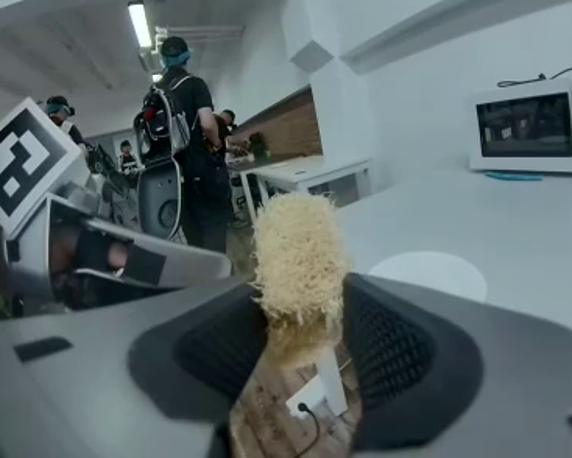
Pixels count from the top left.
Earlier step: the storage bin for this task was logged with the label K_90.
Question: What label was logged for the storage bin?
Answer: The storage bin was logged with the label K_90.

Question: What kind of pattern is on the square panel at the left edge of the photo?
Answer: It has a black-and-white blocky pattern, like a printed square marker.

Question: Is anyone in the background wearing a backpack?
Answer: Yes, a person in dark clothes is wearing one.

Question: How far is it from the plate seen at (429, 273) over to the point seen at (296, 254)? (Unit: inches) Roughly is fine. Reply in plain English.
Answer: The vector from the plate seen at (429, 273) to the point seen at (296, 254) has a length of 10 inches.

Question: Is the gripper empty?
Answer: No, it is holding a pale, shaggy object between its two fingers.

Question: What's the camera's distance to the point at (441, 307)? (Unit: inches) Roughly is fine. Reply in plain English.
Answer: Relative to the camera, the point at (441, 307) sits at a depth of 3 inches.

Question: I want to know how far the point at (353, 42) is from the camera. (Unit: inches) Roughly is fine. Reply in plain English.
Answer: The estimated depth of the point at (353, 42) from the camera is 46 inches.

